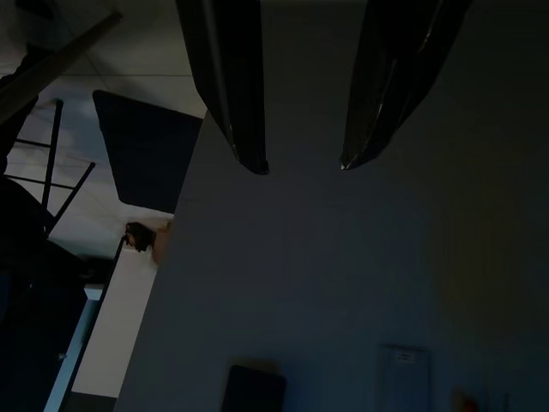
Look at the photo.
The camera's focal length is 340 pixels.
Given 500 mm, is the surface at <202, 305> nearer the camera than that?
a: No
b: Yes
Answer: b: Yes
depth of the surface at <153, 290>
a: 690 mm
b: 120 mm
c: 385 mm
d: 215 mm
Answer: c: 385 mm
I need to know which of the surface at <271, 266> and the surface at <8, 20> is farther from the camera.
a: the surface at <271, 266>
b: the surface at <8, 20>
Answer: b: the surface at <8, 20>
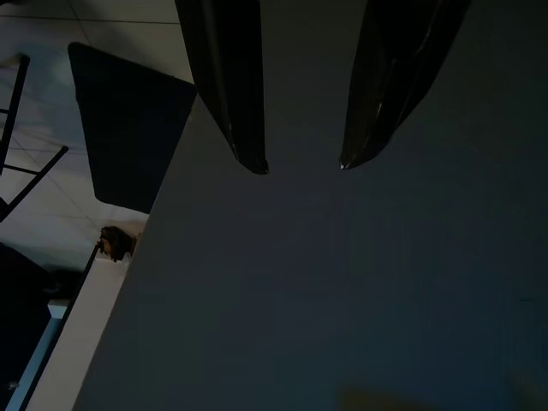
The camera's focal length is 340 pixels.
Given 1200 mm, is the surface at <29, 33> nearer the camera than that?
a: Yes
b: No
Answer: a: Yes
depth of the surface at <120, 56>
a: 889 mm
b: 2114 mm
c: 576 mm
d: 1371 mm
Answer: a: 889 mm
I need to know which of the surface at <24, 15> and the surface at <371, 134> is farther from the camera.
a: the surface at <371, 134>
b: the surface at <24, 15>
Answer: b: the surface at <24, 15>
